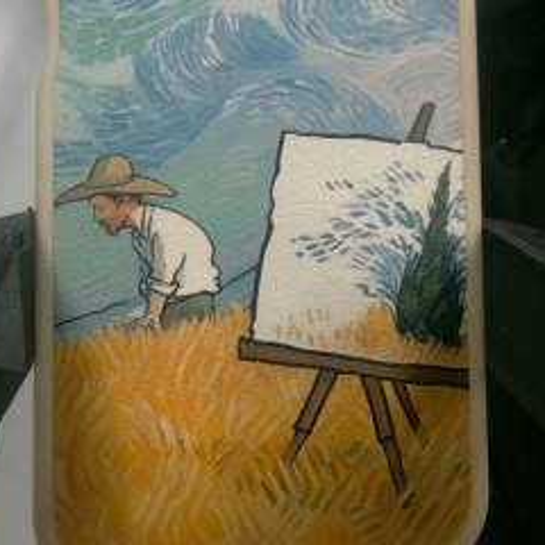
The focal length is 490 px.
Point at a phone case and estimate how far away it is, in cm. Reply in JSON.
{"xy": [260, 371], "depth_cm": 8.3}
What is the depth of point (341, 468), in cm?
8.2
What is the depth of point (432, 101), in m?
0.086
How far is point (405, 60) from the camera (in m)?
0.087
